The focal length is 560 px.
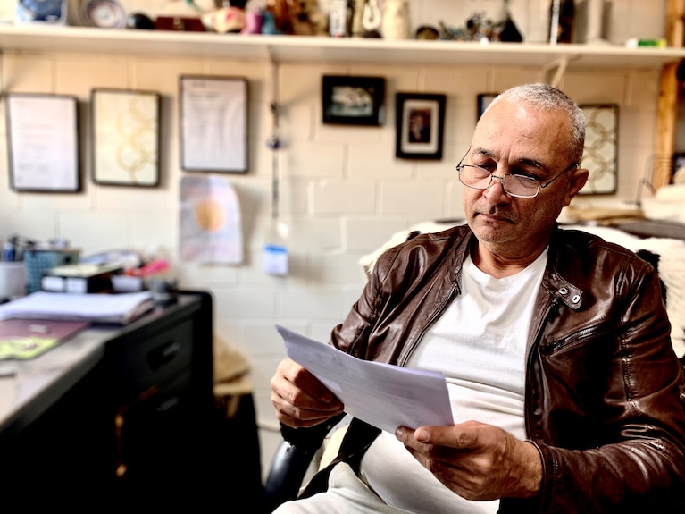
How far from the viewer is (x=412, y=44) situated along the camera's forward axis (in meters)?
1.77

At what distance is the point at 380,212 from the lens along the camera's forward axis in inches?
83.8

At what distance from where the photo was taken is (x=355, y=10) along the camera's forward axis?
190 cm

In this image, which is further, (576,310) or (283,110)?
(283,110)

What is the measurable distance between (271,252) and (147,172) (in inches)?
21.6

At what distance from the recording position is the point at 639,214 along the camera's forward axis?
5.98 ft

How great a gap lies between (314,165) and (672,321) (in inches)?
52.7

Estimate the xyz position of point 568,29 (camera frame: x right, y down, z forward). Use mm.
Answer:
(768, -771, 1896)

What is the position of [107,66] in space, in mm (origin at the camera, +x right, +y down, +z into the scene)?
(-864, -700, 2042)

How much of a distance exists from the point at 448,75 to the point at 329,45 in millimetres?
512

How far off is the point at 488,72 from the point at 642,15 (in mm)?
615

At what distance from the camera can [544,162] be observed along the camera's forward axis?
89 cm

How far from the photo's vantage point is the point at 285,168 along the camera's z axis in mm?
2106

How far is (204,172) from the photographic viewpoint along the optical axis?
2.09m

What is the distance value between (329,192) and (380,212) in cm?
21

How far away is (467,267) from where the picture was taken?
105 centimetres

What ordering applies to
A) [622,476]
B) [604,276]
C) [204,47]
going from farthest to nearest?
1. [204,47]
2. [604,276]
3. [622,476]

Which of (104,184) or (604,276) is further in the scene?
(104,184)

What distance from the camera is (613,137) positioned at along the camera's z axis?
2107 millimetres

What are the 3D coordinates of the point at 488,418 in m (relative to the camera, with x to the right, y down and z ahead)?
(0.25, 0.28, 0.95)

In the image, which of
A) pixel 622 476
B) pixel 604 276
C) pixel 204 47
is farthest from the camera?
pixel 204 47

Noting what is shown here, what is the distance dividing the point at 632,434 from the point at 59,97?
2072mm

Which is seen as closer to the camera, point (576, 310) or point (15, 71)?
point (576, 310)
